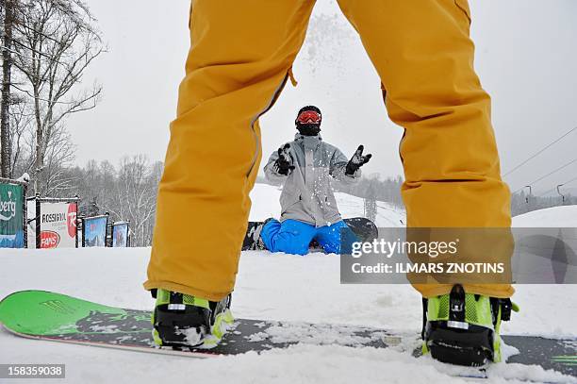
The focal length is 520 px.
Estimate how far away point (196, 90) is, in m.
1.838
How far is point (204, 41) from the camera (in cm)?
184.2
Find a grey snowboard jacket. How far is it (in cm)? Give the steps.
Pixel: (310, 180)
Edge pixels: (308, 223), (313, 136)
Span in the image = sqrt((313 - 308)**2 + (223 - 136)**2) = 87 px
True span ~ 74.4 cm
Distance = focal length * true span / span in the image = 520 * 74.4 / 87 = 444.7 cm
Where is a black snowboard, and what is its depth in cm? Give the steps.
Pixel: (353, 223)
Edge pixels: (244, 239), (377, 229)
Span in the image = sqrt((377 - 244)**2 + (239 - 229)**2) = 133 px
True span ~ 117.0 cm
Distance = focal length * true span / span in the image = 520 * 117.0 / 133 = 457.4 cm
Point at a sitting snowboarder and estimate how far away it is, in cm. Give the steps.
Pixel: (309, 189)
Edge pixels: (298, 253), (319, 109)
Span in the image = sqrt((319 - 298)**2 + (253 - 109)**2) = 146 px
True span ~ 122.4 cm
Distance = focal length * true span / span in the image = 520 * 122.4 / 146 = 435.9 cm
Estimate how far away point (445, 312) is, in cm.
170.8
